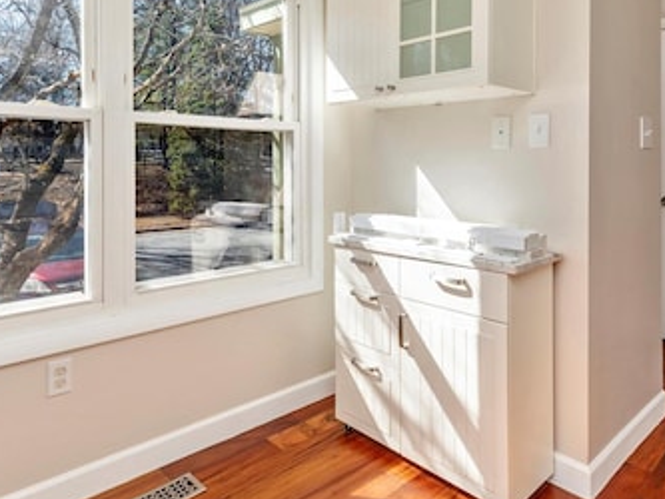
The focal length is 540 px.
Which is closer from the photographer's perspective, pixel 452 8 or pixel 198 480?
pixel 452 8

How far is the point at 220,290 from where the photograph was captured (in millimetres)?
2476

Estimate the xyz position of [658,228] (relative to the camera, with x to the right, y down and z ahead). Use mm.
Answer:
(1511, -107, 2450)

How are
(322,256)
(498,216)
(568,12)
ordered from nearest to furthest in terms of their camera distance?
(568,12) → (498,216) → (322,256)

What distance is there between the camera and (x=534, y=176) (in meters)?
2.02

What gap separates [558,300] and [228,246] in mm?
1427

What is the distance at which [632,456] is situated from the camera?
2277mm

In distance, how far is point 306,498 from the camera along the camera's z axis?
2088mm

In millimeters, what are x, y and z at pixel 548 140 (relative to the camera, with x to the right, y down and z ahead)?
(808, -413, 1945)

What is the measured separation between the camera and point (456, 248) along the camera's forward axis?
6.73 feet

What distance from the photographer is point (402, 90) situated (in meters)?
2.05

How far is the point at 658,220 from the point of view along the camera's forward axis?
2446 mm

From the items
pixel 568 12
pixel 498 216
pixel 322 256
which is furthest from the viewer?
pixel 322 256

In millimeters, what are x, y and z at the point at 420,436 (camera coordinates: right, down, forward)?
(338, 683, 2154)

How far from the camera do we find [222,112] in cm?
240

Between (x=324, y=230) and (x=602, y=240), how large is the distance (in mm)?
1297

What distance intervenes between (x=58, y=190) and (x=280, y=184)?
1.01m

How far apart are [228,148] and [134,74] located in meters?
0.52

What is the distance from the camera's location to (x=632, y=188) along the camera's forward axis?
2167 mm

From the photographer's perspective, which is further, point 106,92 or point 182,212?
point 182,212

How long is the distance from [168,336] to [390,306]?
2.93 ft

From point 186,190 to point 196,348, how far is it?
2.16ft
